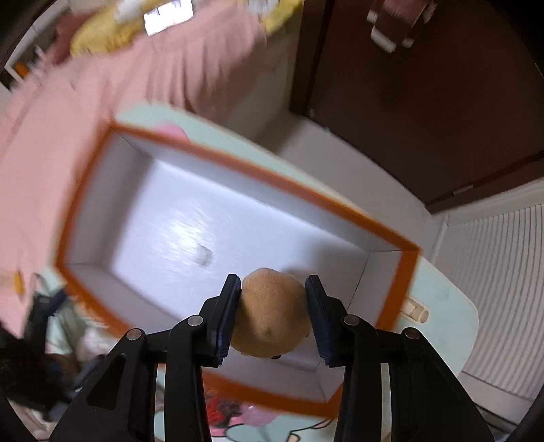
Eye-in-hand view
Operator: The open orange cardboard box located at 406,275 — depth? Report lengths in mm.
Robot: ~127 mm
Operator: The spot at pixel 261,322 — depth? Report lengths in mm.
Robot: ~90 mm
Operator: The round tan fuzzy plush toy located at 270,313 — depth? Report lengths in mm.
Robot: ~92 mm
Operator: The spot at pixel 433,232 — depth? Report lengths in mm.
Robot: ~770 mm
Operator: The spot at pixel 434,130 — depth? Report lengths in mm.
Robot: ~427 mm
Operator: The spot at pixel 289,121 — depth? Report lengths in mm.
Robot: ~823 mm
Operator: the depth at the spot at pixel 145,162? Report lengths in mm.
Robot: ~179 mm
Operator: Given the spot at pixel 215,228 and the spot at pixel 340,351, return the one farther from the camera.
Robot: the spot at pixel 215,228
